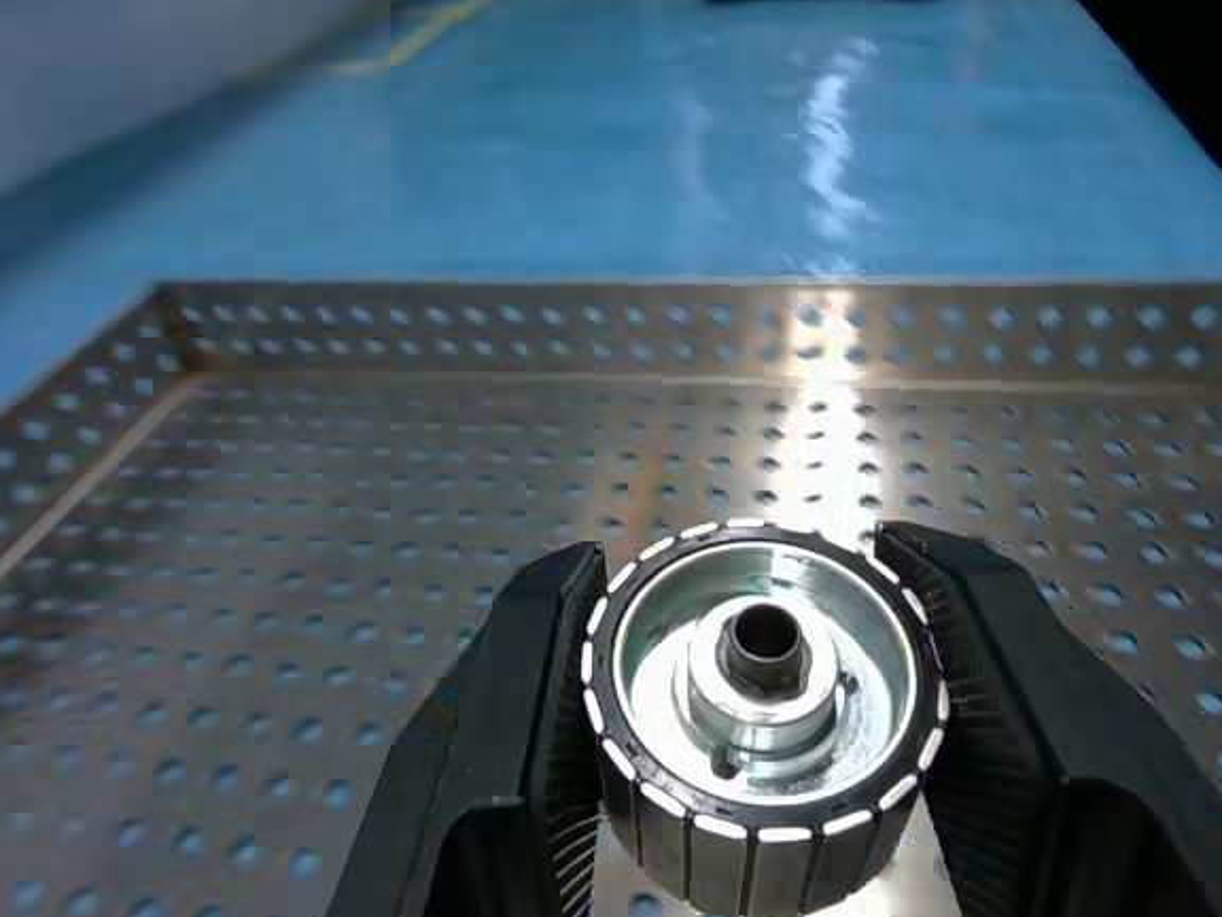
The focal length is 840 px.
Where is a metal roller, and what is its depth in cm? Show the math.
Pixel: (769, 703)
Opposite edges: (599, 751), (940, 681)
Size in the image = √((940 - 599)² + (751 - 681)²) = 348 px
Actual size ≈ 3.3 cm
Depth = focal length · actual size / size in the image = 840 · 3.3 / 348 = 8.0 cm
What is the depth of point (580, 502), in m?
0.254
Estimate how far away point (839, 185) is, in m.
0.402
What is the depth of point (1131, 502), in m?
0.239
